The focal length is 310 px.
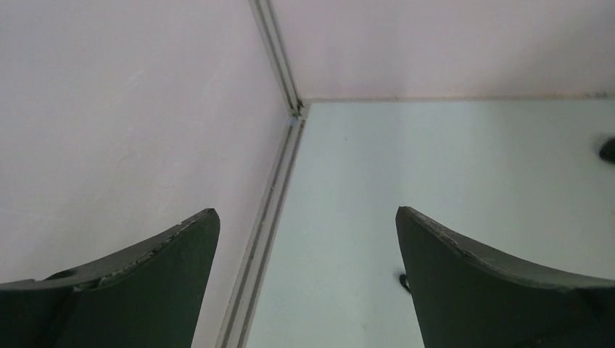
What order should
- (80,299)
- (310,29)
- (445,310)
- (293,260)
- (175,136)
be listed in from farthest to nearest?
(310,29)
(293,260)
(175,136)
(445,310)
(80,299)

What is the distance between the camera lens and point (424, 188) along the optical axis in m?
0.556

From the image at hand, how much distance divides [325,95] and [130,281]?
71.1 centimetres

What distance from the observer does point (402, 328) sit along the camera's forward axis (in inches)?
17.24

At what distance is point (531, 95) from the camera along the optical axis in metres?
0.630

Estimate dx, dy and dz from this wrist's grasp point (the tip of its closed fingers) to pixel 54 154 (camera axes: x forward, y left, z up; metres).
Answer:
(0.113, 0.215, 0.036)

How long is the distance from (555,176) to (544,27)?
25.4 cm

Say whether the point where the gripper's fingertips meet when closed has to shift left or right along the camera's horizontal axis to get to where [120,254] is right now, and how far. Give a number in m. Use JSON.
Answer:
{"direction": "left", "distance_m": 0.054}

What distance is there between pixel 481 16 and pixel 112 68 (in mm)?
566

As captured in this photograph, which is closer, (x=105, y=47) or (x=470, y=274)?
(x=470, y=274)

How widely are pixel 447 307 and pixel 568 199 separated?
1.789ft

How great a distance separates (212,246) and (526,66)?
68.0cm

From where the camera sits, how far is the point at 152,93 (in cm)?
36.1

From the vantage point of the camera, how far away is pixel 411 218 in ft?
0.419

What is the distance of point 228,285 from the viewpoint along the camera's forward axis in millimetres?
542

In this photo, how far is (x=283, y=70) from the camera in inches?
27.37

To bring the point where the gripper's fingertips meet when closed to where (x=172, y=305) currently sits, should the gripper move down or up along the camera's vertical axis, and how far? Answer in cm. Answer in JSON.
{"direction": "down", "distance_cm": 2.4}

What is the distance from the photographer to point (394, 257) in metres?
0.498

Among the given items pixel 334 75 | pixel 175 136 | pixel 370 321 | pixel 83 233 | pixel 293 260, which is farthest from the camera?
pixel 334 75

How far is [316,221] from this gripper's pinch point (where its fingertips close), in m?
0.417

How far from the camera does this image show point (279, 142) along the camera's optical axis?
0.728 meters

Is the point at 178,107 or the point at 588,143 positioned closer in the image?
the point at 178,107

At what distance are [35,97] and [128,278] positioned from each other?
257mm

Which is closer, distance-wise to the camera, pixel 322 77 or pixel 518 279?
pixel 518 279

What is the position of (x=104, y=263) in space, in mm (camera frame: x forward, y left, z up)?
(84, 56, -24)

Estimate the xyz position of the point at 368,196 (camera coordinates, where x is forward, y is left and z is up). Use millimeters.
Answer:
(569, -106, -41)

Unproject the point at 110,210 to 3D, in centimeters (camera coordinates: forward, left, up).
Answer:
(31.6, 20.3, -3.7)
